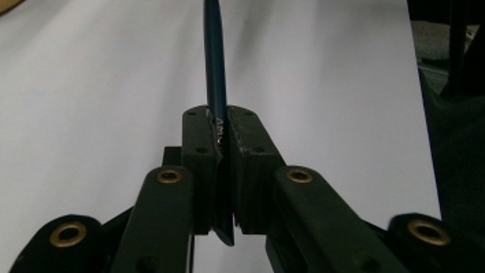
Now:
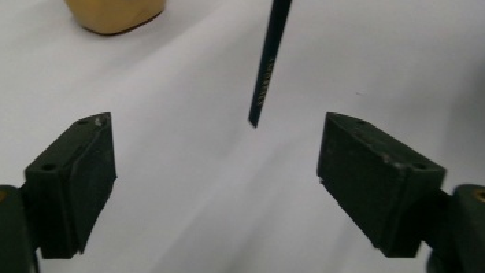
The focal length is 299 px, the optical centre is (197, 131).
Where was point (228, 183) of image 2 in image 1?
[146, 126]
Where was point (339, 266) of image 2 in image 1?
hidden
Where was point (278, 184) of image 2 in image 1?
hidden
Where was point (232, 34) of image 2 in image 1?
out of view
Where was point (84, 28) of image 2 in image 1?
out of view
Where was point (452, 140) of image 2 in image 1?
[324, 43]
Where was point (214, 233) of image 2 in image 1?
[144, 171]
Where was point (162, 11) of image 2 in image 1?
out of view
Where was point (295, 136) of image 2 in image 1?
[198, 71]
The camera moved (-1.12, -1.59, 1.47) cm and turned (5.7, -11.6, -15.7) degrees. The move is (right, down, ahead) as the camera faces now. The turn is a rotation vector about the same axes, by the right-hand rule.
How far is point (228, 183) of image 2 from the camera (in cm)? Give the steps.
Match in image 1: (146, 126)
Lens distortion: small
Corrected for the turn = (146, 126) rotated by (-5.7, 11.6, 15.7) degrees = (205, 150)
Shift in y = 150 - 183 = -33 px
Pixels from centre = 150 - 131 = 19 px
Depth = (focal length × move down - pixels from centre × move ahead) / shift = (299 × (-1.59) - 19 × 1.47) / (-33) = (-475.41 - 27.93) / (-33) = -503.34 / (-33) = 15.3 cm
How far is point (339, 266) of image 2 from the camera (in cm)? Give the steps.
Match in image 1: hidden, so can't triangulate
Depth by eye ≈ 13.1 cm
